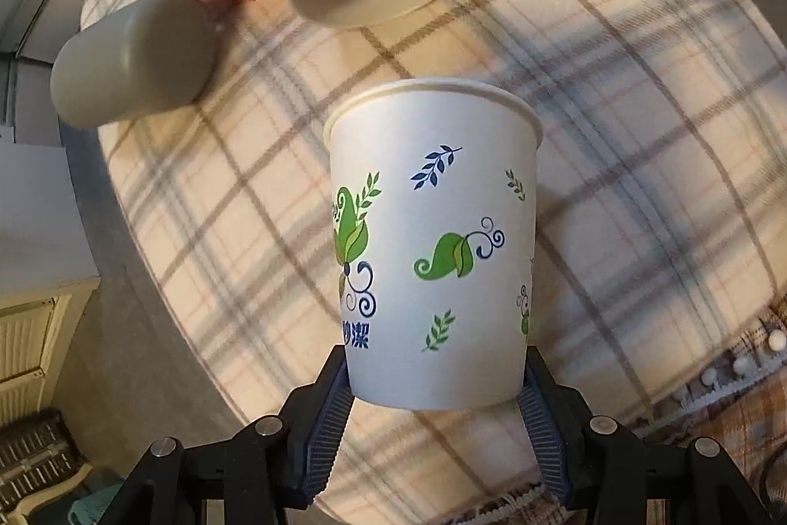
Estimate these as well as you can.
[request] Guess how far the white paper cup is from the lens. [millimeters] Roughly is fine. Digits only.
[reply] 85
[request] The white paper cup less wide than 23 millimetres? True or false?
[reply] False
[request] What's the as-the-crow-flies distance from the plaid table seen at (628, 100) to the white paper cup seen at (431, 245) in millimeters? Roughly is fine. Digits only.
[reply] 123
